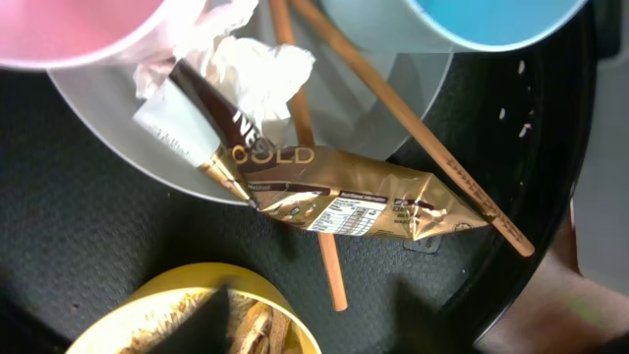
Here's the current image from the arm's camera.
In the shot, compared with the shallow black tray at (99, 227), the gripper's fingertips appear lower.
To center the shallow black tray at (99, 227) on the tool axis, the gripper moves 111mm left and 23mm down.
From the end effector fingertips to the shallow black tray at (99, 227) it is 131mm.
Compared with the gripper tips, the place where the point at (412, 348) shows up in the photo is lower.
